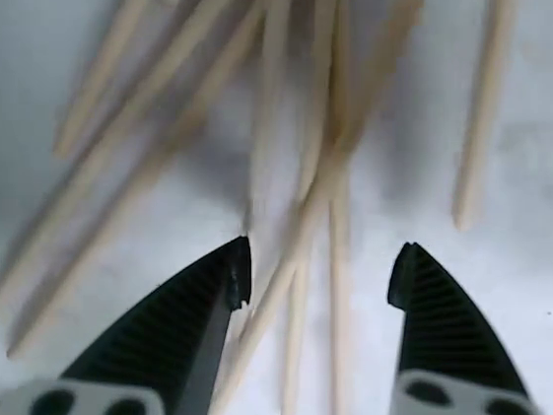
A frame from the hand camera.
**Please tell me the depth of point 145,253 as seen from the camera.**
13.5 cm

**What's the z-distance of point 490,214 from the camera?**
13.1 cm

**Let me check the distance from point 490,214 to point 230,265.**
7.8 cm

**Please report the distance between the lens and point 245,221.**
13.0 cm

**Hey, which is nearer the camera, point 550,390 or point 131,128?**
Point 131,128

